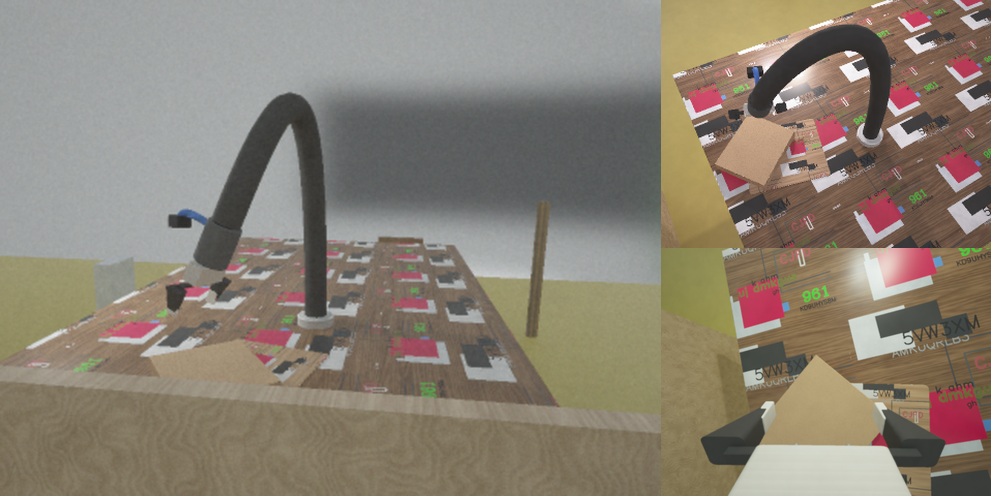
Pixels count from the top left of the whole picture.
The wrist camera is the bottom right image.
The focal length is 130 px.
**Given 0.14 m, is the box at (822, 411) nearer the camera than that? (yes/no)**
no

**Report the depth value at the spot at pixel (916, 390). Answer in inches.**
Roughly 9.9 in from the viewpoint.

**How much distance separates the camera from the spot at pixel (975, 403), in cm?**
Around 24.0 cm.

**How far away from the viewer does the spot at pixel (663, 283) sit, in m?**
1.390 m, roughly.

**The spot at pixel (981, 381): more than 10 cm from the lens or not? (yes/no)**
yes

